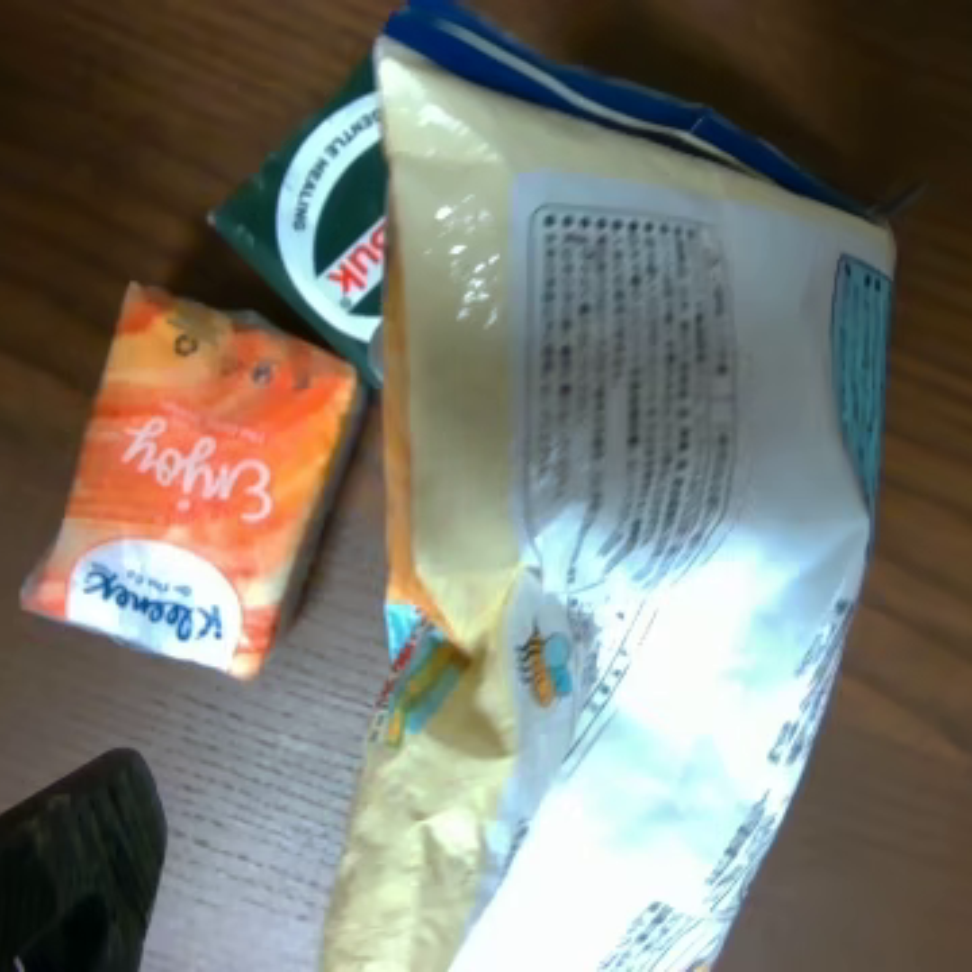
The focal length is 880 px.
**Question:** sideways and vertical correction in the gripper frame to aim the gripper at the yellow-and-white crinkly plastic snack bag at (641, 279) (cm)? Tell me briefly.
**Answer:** Shift 0.9 cm to the right and 4.6 cm up.

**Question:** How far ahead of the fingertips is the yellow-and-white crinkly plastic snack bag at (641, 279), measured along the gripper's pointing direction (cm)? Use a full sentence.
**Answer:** Along the tool axis, the yellow-and-white crinkly plastic snack bag at (641, 279) sits beyond the tool tip by 5.2 cm.

